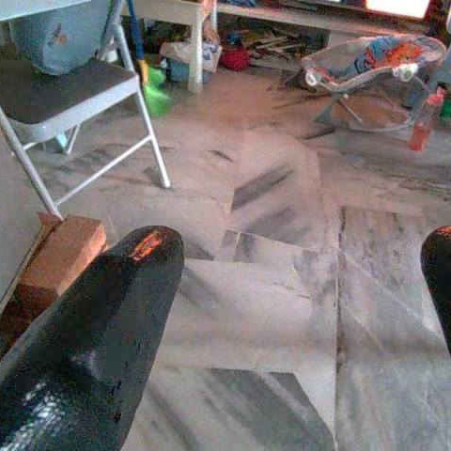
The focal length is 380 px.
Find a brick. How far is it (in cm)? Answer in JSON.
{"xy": [78, 240], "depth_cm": 82.3}
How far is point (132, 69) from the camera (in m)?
1.05
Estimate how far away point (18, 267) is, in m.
0.70
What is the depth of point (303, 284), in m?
1.06
